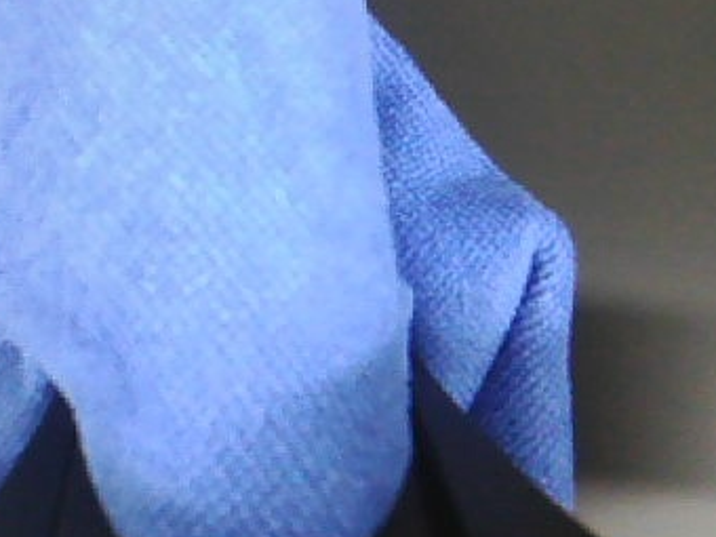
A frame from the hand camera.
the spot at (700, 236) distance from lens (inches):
7.3
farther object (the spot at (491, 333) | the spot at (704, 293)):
spot at (704, 293)
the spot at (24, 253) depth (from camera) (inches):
3.8
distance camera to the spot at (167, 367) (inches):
3.4
